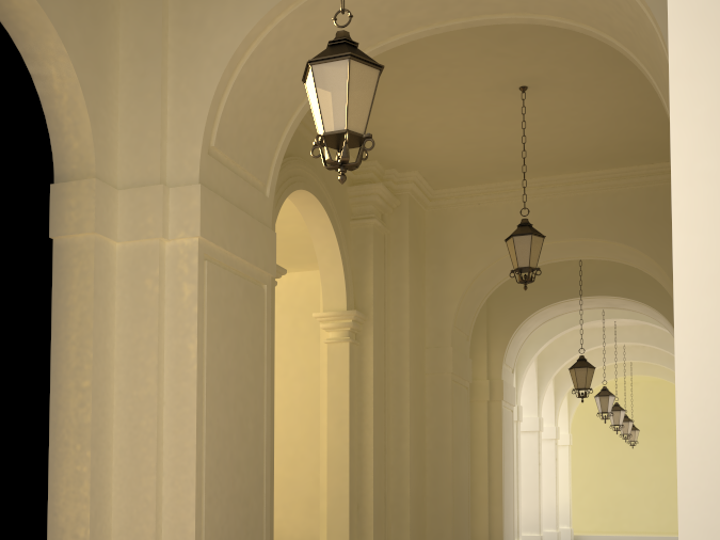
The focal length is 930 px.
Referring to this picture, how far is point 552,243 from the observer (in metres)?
15.6

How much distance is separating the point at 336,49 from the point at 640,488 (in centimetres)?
3689

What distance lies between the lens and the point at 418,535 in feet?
47.4

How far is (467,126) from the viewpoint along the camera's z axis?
1345cm

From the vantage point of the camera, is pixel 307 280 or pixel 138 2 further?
pixel 307 280

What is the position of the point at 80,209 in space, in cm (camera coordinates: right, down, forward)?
(-220, -47, 749)

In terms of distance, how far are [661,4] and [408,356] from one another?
8556mm

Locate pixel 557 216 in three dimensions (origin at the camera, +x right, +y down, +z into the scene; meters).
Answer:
(3.14, -0.82, 15.43)

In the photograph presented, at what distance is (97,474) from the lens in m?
7.09

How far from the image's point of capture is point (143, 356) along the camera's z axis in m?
7.42

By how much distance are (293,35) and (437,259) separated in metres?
8.09

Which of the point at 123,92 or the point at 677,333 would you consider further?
the point at 123,92

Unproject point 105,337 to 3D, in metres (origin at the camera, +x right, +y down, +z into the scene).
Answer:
(-2.03, 0.53, 7.42)

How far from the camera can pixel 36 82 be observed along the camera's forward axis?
762cm

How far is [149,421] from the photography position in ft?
23.9

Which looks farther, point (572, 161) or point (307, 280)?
point (307, 280)

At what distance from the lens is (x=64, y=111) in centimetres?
764

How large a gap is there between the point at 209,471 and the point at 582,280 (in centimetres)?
1357

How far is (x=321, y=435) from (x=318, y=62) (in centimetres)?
923

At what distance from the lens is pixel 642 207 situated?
15017mm

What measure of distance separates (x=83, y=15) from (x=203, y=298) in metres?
2.35

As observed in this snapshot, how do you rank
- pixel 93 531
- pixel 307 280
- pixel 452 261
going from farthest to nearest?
pixel 307 280 → pixel 452 261 → pixel 93 531

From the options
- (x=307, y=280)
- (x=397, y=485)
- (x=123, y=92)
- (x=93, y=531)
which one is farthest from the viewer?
(x=307, y=280)
